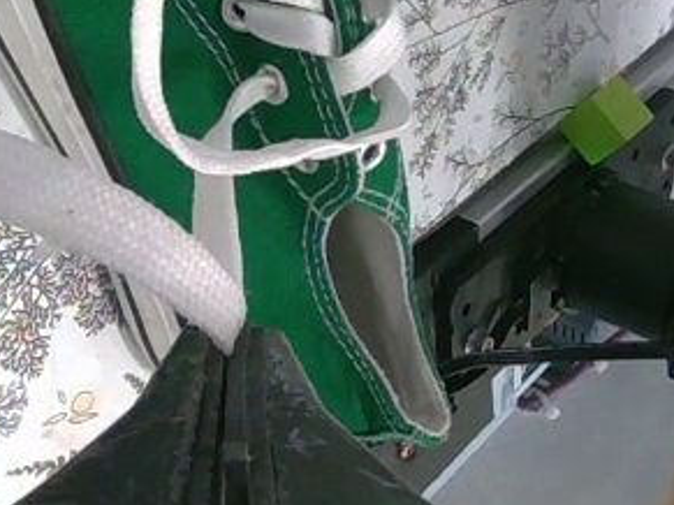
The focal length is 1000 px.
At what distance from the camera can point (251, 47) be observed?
215 mm

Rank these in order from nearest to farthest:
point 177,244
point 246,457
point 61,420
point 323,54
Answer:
point 246,457 → point 177,244 → point 323,54 → point 61,420

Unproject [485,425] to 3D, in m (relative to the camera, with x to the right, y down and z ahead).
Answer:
(0.070, 0.083, 0.491)

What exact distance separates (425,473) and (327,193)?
240 mm

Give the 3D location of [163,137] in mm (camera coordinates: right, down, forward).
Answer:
(-33, -22, 186)

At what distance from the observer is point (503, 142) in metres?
0.418

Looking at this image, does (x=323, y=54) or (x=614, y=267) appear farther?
(x=614, y=267)

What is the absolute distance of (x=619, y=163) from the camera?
0.487 m

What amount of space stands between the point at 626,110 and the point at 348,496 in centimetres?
40.0

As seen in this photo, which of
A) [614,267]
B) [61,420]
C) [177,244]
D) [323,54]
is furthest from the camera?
[614,267]

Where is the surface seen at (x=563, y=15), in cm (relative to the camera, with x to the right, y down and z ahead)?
(9.3, -9.9, 42.0)

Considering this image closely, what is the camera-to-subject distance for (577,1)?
16.72 inches

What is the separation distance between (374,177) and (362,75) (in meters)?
0.036

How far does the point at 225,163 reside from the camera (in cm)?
19.9

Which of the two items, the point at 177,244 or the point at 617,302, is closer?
the point at 177,244

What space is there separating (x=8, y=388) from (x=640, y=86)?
359 mm

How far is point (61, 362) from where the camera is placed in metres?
0.270

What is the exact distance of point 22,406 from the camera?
0.868ft

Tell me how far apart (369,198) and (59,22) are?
8.4cm

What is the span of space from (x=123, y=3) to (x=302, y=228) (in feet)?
0.248

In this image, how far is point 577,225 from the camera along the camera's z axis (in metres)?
0.451

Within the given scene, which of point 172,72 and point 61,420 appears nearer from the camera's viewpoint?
point 172,72

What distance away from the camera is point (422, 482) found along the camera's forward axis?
458 mm
